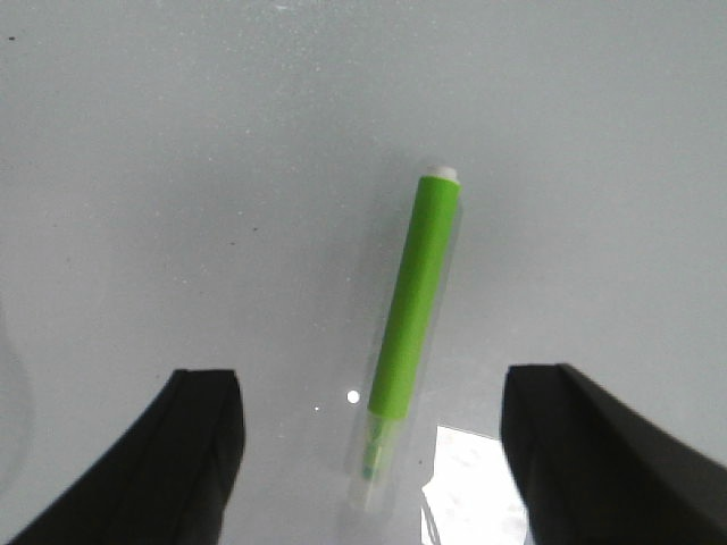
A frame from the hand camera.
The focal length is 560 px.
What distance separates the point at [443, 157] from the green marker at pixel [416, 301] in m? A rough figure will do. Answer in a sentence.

The segment joining the point at [443, 157] and the green marker at pixel [416, 301] has a length of 0.06 metres.

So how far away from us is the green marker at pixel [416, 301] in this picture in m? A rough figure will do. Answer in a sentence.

From the lens, the green marker at pixel [416, 301] is about 0.21 metres away.

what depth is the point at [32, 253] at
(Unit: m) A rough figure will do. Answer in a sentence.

Along the camera's viewing axis, the point at [32, 253] is 0.23 metres out.

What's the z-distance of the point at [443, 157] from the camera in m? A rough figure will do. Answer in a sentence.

The distance between the lens and the point at [443, 157] is 0.22 metres.

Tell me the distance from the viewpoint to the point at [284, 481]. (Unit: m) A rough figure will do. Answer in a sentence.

The point at [284, 481] is at a depth of 0.22 metres.

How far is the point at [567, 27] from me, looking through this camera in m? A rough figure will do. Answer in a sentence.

In camera coordinates, the point at [567, 27] has a depth of 0.22 metres.

